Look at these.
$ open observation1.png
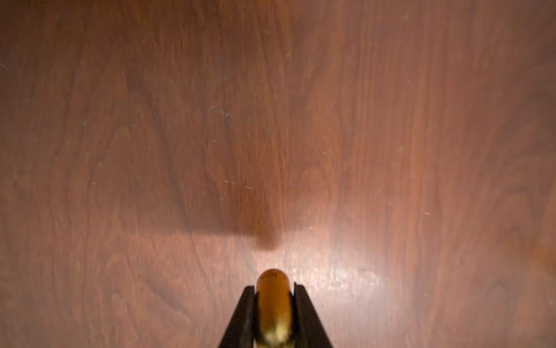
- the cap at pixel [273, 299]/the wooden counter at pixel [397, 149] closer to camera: The cap.
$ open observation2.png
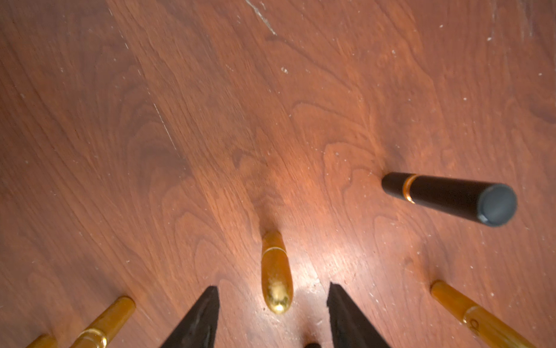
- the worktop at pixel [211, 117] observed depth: 16.5 cm.
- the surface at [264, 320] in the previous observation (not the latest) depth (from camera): 6.8 cm.
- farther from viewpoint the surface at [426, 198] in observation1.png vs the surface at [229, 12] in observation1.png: The surface at [426, 198] in observation1.png.
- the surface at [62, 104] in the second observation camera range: 15.8 cm.
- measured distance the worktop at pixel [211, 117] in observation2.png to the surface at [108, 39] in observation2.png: 9.4 cm.
